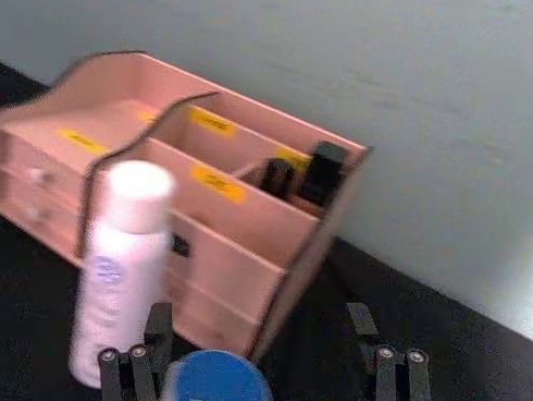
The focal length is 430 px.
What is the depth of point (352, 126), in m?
0.479
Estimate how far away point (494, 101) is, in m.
0.405
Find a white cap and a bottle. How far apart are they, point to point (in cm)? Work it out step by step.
White cap: pixel (140, 186), depth ≈ 21.5 cm
Bottle: pixel (128, 245), depth ≈ 22.0 cm
Difference in the image plane ≈ 3.1 cm
Depth difference = 22.0 - 21.5 = 0.5 cm
Distance = sqrt(difference in the image plane^2 + depth difference^2) = sqrt(3.1^2 + 0.5^2) = 3.1 cm
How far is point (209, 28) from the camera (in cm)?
52.8
